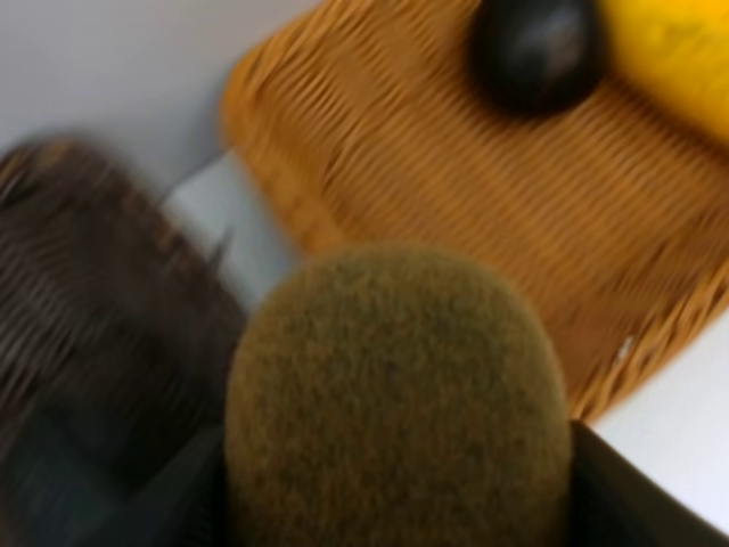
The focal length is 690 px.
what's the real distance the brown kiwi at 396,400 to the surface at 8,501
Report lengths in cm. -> ~20.5 cm
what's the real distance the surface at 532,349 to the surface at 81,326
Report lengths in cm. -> ~25.0 cm
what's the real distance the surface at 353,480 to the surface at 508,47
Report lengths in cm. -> ~27.4 cm
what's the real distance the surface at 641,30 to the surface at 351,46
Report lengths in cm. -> ~13.8 cm
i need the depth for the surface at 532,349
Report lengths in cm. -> ~9.7 cm
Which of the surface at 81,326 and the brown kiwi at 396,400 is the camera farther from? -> The surface at 81,326
